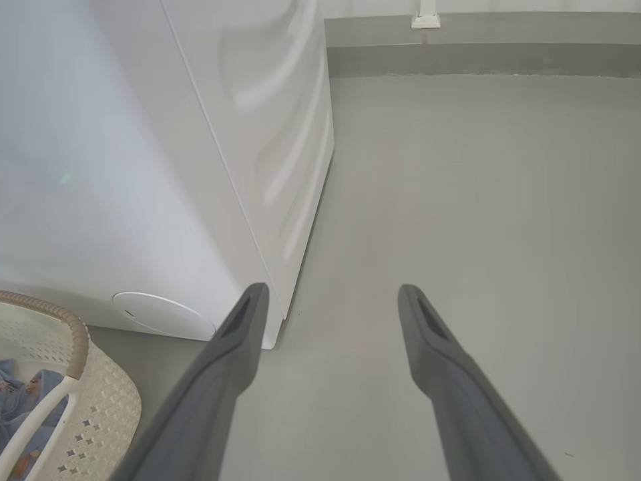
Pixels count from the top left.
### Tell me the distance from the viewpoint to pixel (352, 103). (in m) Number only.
0.833

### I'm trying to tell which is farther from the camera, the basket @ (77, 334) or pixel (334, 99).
pixel (334, 99)

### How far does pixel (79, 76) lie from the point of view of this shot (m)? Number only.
0.157

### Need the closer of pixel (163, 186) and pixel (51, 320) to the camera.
pixel (163, 186)

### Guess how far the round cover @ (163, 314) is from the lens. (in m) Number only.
0.352

